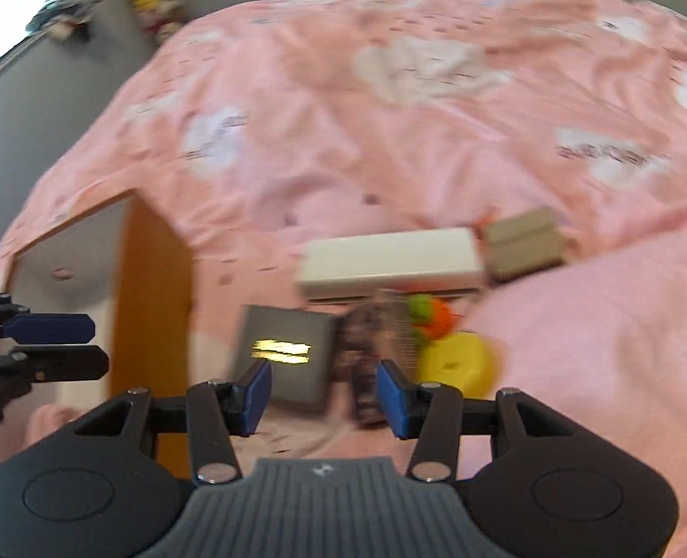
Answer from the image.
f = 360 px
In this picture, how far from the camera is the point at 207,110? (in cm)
Approximately 47.6 centimetres.
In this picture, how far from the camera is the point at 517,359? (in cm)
Approximately 20.3 centimetres.
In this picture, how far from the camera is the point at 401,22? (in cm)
Approximately 49.2 centimetres.
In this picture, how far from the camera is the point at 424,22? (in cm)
Approximately 48.4 centimetres.
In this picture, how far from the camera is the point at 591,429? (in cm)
Approximately 14.0 centimetres.
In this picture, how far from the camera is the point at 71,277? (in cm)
Approximately 35.4 centimetres.
